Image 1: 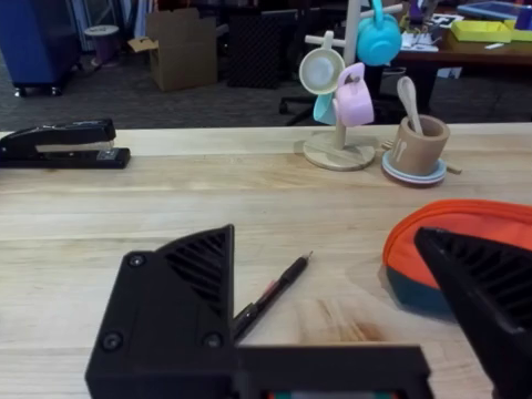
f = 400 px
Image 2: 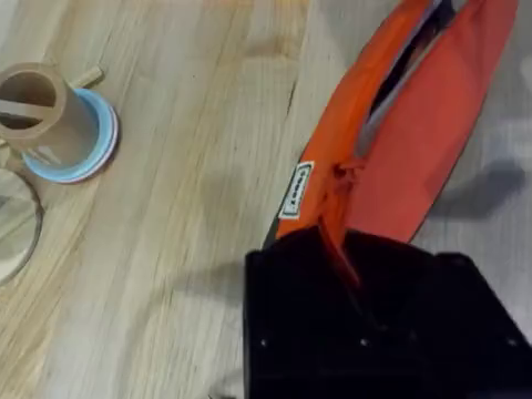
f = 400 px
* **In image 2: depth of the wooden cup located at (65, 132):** 0.27 m
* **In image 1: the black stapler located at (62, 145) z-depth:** 0.53 m
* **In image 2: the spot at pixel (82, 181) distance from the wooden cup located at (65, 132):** 0.06 m
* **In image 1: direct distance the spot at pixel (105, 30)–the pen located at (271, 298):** 3.98 m
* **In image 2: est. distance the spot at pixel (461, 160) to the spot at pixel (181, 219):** 0.20 m
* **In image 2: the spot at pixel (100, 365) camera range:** 0.28 m
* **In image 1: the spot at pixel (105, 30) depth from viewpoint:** 3.66 m
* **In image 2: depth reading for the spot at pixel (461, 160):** 0.29 m
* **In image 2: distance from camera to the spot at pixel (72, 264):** 0.30 m
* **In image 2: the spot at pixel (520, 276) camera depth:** 0.27 m
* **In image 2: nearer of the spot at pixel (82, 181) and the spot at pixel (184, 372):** The spot at pixel (184, 372)
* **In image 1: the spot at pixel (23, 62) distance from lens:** 2.81 m
